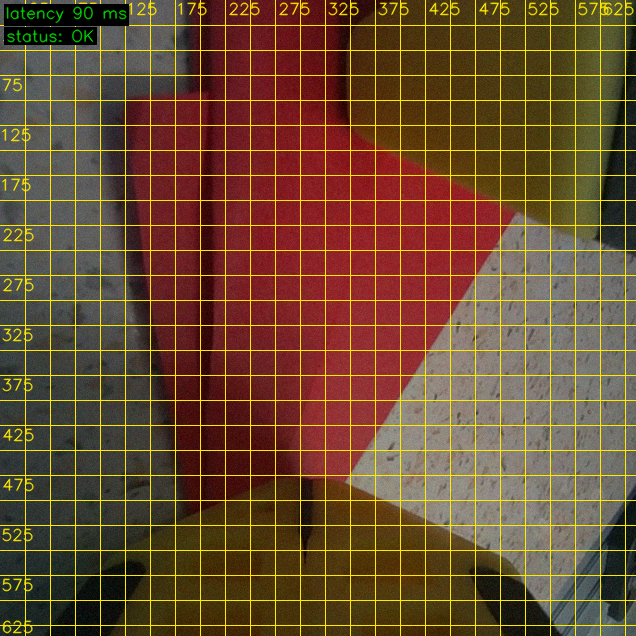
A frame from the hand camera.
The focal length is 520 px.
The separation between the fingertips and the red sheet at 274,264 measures 4.5 centimetres.
